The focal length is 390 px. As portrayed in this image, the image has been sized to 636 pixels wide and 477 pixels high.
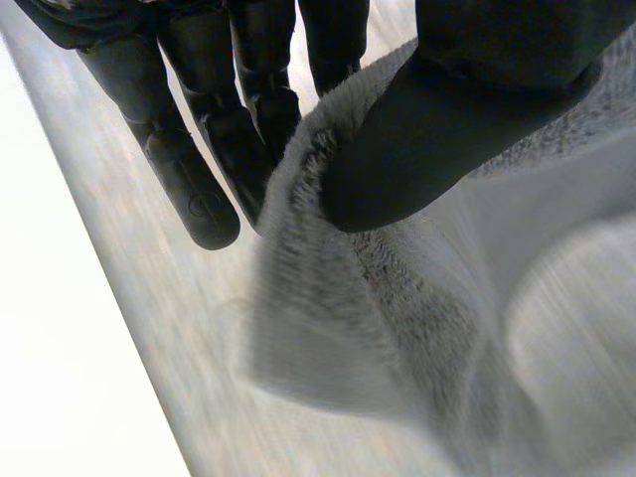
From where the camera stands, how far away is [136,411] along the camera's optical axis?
1.829 ft

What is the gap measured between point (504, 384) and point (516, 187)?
10.84 inches

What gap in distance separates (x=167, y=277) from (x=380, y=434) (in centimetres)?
38.2

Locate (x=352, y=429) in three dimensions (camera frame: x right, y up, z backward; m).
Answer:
(0.046, -0.258, -0.533)

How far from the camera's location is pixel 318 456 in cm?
53.2

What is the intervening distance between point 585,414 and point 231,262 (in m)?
0.527

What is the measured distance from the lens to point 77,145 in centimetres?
64.4

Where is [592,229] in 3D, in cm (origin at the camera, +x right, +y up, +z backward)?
(38.2, 1.8, -53.9)

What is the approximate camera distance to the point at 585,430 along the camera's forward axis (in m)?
0.505

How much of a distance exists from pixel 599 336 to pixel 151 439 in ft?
2.079

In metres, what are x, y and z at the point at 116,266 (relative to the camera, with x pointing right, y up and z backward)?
(-0.314, -0.039, -0.603)

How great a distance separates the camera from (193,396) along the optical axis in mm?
560

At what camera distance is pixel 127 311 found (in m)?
0.589

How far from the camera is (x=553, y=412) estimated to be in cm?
51.2

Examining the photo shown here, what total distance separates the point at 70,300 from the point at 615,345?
30.83 inches

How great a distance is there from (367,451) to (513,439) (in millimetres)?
194

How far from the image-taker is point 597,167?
1.805 ft

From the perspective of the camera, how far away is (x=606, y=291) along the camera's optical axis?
526 mm
